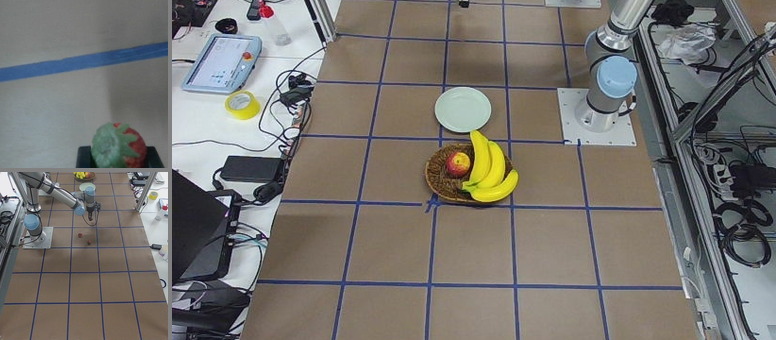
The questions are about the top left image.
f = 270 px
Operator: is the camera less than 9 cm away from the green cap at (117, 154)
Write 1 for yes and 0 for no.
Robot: 0
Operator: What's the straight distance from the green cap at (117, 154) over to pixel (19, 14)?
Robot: 11.7 cm
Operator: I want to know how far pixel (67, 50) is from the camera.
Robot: 18.9 cm
